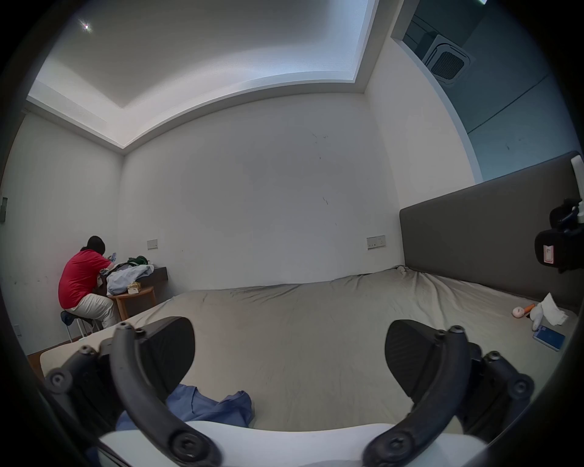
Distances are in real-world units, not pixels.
Between point (191,251) and point (364,371), how far is it?
Answer:
Roughly 1.59 m.
If I'm looking through this camera, how far away is point (355,298)?
Answer:
Roughly 0.88 m.
What depth would a depth sensor at the camera report for point (336,272)?
Answer:
Roughly 1.37 m.
